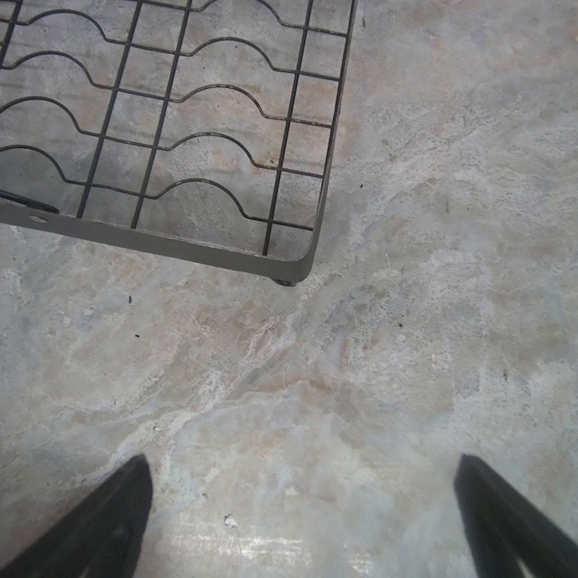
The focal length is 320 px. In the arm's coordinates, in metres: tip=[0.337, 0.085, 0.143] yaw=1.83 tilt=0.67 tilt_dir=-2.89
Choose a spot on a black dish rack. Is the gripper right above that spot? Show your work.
Black dish rack: at (9, 137)
Going straight down, the gripper lands at: (301, 407)
Offset right in the image ≈ -0.220 m
Offset up in the image ≈ 0.188 m
Image right, in the arm's axes = (cos(yaw), sin(yaw)) = (cos(1.83), sin(1.83)) = (-0.256, 0.967)
Image up, in the arm's axes = (-sin(yaw), cos(yaw)) = (-0.967, -0.256)
Move = offset right · image right + offset up · image up = -0.220 · (-0.256, 0.967) + 0.188 · (-0.967, -0.256) = (-0.125, -0.261) m
Target = tip + move = (0.337, 0.085) + (-0.125, -0.261) = (0.212, -0.176) m
Length of the move = √((-0.125)² + (-0.261)²) = 0.289 m
Lined up (within 0.02 m)? 0.289 ≥ 0.02, so no
